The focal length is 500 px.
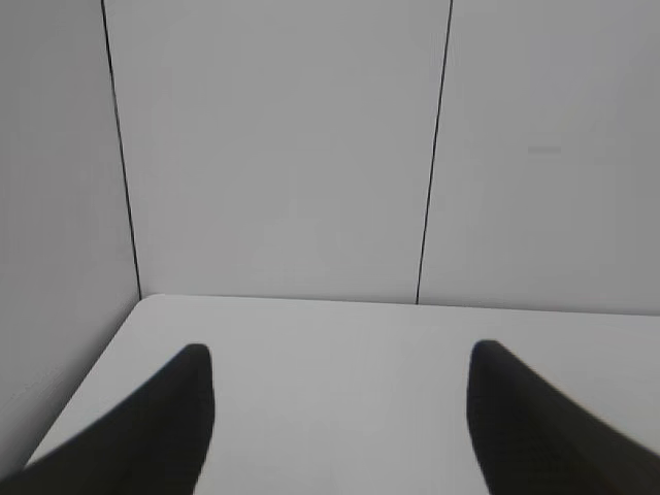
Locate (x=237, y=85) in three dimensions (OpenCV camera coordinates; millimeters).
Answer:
(-110, -170, 581)

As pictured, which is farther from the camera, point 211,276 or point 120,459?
point 211,276

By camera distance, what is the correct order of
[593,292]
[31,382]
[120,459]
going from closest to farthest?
1. [120,459]
2. [31,382]
3. [593,292]

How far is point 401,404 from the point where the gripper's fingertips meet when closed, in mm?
431

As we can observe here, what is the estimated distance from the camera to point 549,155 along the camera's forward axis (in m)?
0.602

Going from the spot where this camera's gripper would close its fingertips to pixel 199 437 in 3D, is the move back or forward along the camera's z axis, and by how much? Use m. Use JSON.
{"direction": "back", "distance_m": 0.032}

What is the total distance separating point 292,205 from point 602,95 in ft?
1.246

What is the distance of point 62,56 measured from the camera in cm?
49.8

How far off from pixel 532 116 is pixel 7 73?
525 millimetres

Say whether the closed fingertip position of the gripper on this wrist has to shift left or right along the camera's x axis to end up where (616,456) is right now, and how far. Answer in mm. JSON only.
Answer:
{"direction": "right", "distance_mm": 38}

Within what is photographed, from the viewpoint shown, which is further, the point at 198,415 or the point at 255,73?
the point at 255,73

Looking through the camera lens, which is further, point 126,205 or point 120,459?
point 126,205

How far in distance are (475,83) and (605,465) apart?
0.551m

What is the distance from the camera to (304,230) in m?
0.658

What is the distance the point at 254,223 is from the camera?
2.151ft

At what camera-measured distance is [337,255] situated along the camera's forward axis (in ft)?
2.206

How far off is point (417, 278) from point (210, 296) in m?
0.285

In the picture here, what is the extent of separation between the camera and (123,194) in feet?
2.107

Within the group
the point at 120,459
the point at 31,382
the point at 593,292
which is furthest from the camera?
the point at 593,292

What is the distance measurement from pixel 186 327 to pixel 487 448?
59.3 centimetres

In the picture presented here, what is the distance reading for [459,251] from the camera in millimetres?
662

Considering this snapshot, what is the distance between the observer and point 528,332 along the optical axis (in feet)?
2.167

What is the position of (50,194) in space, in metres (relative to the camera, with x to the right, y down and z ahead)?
(-0.277, -0.038, 0.499)

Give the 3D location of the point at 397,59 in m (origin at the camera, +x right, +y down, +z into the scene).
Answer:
(0.071, -0.192, 0.562)

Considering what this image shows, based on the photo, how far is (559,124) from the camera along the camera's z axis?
0.586 meters

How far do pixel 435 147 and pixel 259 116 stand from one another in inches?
8.36

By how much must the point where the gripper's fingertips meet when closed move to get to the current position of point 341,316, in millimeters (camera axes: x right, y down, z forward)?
(9, 78, 554)
